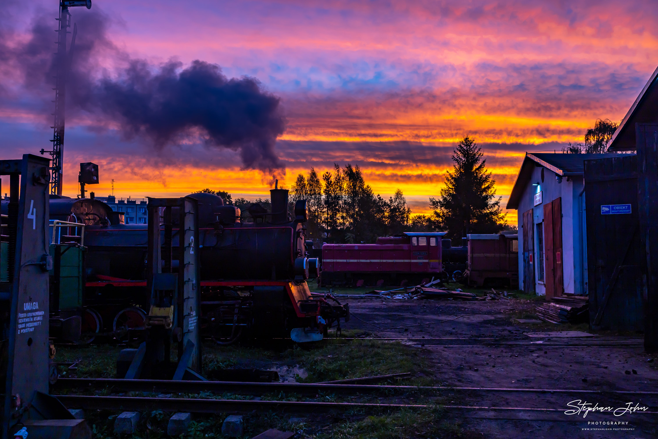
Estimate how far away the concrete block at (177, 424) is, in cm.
519.1
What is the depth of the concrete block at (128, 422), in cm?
523.4
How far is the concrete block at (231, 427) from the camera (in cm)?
506.2
